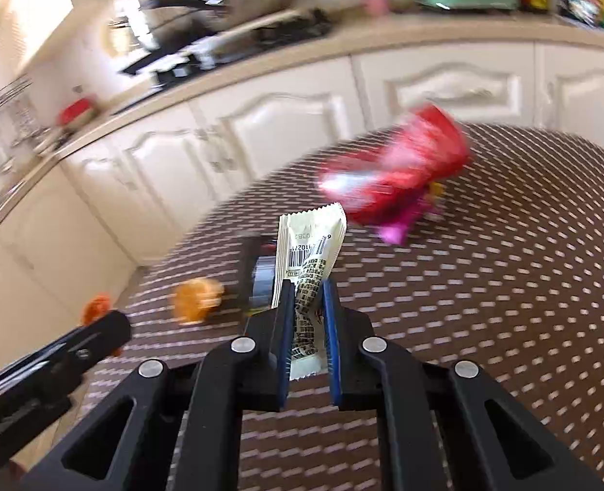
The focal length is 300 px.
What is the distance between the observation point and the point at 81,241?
1.071 m

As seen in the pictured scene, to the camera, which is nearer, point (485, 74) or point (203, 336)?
point (203, 336)

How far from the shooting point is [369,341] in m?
0.083

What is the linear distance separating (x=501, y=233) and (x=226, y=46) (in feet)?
2.952

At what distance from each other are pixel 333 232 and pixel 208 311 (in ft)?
0.422

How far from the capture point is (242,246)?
0.258 m

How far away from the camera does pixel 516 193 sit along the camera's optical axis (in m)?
0.200

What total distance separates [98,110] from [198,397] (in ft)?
6.535

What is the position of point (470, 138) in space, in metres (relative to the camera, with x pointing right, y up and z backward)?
(0.181, 0.110, -0.269)

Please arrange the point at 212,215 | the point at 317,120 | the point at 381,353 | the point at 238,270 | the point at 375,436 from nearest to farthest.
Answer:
the point at 381,353 → the point at 375,436 → the point at 238,270 → the point at 212,215 → the point at 317,120

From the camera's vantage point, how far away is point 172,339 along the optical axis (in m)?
0.208

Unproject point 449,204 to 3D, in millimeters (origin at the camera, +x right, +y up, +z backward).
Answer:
(118, 30, -218)

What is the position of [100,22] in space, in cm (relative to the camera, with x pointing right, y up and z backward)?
(-107.5, 111.2, -95.0)

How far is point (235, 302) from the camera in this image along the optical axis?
216 mm

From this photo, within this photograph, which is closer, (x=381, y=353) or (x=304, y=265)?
(x=381, y=353)

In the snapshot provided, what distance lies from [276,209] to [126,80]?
5.057ft

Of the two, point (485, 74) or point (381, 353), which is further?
point (485, 74)

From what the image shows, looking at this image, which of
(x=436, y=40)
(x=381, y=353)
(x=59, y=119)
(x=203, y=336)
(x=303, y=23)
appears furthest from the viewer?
(x=59, y=119)

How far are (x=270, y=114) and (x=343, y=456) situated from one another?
26.49 inches

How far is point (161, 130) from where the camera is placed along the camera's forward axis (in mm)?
741

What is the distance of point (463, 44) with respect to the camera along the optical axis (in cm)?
42.3

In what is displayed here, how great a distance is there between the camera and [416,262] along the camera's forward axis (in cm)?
19.3

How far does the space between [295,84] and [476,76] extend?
0.391m
